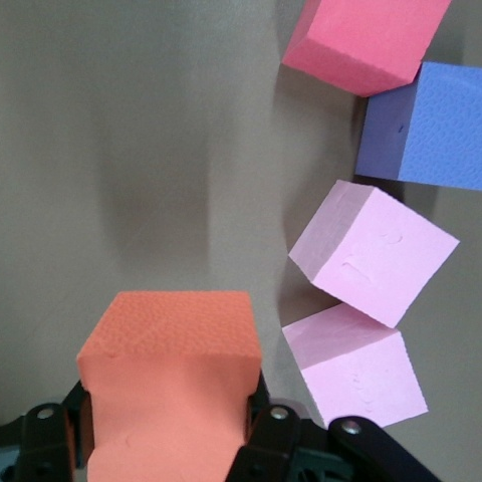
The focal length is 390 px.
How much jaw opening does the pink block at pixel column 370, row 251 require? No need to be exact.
roughly 8 cm

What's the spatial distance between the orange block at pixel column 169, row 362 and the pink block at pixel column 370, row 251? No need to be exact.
roughly 14 cm

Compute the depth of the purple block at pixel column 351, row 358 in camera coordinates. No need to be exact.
roughly 23 cm

